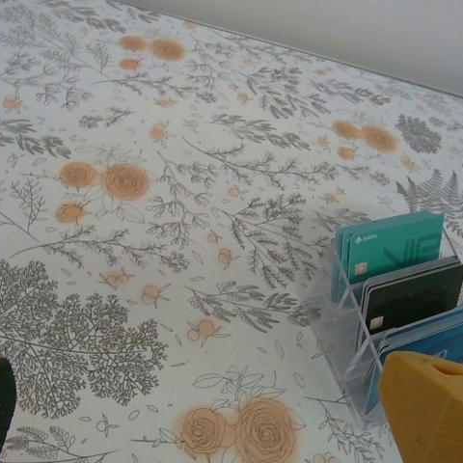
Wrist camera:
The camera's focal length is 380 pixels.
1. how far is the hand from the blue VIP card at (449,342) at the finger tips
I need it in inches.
9.7 in
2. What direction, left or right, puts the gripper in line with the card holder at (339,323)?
Right
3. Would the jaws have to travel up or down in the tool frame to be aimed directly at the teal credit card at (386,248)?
Down
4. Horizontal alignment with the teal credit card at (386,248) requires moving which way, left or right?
Right
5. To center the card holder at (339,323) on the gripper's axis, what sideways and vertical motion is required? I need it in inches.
Right 4.0 in; down 3.9 in
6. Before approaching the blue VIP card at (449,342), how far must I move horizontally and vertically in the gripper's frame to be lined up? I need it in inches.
Right 6.9 in; down 4.2 in
